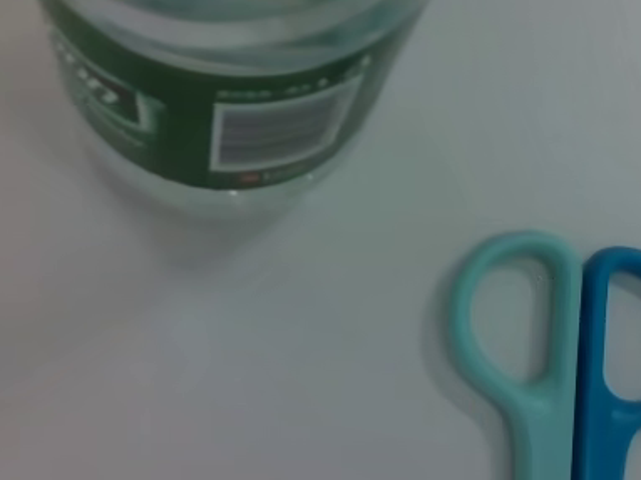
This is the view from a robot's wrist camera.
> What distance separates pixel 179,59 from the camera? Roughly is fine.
13 cm.
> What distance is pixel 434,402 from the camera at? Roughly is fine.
20 cm.
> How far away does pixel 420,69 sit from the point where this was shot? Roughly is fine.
22 cm.
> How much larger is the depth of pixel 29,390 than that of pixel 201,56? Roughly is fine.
7 cm.
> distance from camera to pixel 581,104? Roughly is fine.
22 cm.
